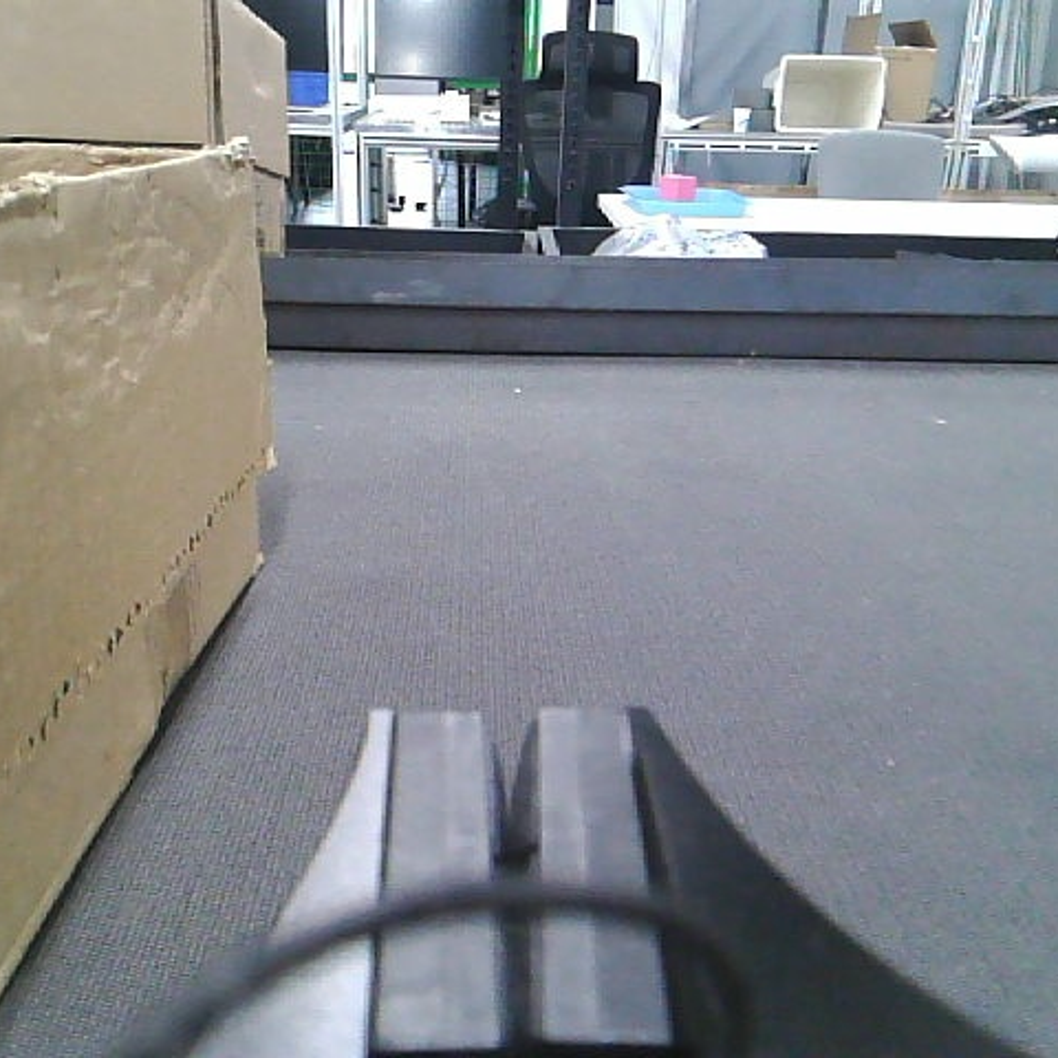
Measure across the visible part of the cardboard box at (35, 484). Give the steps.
True size ≈ 20.6 cm
Edge pixels: (35, 177), (35, 933)
Size in pixels = 933 − 177 = 756 px
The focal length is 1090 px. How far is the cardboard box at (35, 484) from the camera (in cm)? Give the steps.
Distance = focal length × true size / size in pixels = 1090 × 20.6 / 756 = 29.7 cm
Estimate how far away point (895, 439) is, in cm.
74.0
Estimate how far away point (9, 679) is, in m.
0.28
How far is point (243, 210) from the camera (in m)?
0.46
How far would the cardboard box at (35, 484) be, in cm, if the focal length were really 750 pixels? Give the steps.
Distance = focal length × true size / size in pixels = 750 × 20.6 / 756 = 20.4 cm
